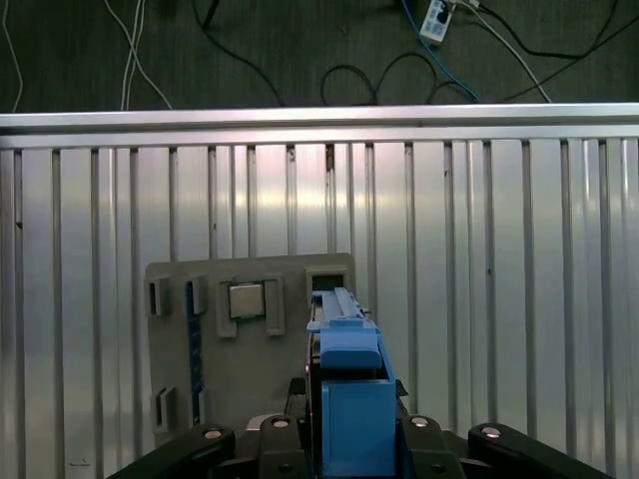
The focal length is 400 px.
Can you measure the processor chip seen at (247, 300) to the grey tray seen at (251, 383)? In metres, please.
Close to 0.084 metres.
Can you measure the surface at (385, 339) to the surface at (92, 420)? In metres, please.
Close to 0.308 metres.
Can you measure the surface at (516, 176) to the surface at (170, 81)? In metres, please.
Close to 1.172 metres.
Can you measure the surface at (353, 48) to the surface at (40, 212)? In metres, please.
Close to 1.103 metres.
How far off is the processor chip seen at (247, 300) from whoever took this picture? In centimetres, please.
38.2 centimetres from the camera.
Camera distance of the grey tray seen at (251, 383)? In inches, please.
Somewhere near 15.4 inches.
